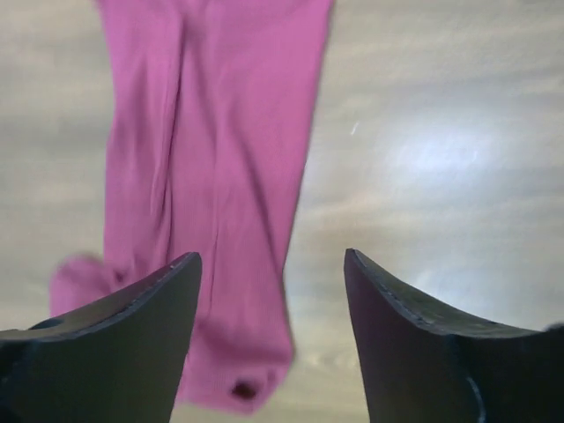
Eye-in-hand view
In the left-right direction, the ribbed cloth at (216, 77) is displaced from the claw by 5 cm to the left.
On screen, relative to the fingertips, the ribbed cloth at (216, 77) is higher.
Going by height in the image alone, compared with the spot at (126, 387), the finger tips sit higher.
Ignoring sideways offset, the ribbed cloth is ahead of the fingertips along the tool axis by 18 cm.
